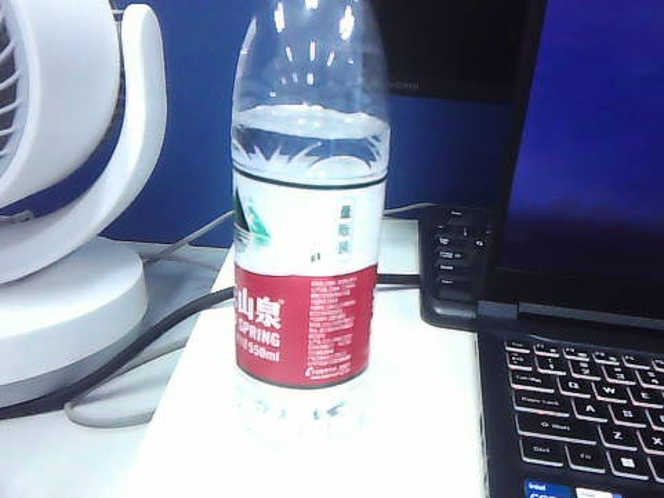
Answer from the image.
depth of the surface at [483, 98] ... 18.1 inches
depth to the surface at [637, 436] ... 11.1 inches
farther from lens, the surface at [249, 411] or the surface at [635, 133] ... the surface at [635, 133]
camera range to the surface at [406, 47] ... 17.9 inches
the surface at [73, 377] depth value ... 15.9 inches
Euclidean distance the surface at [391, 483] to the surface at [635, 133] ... 8.9 inches
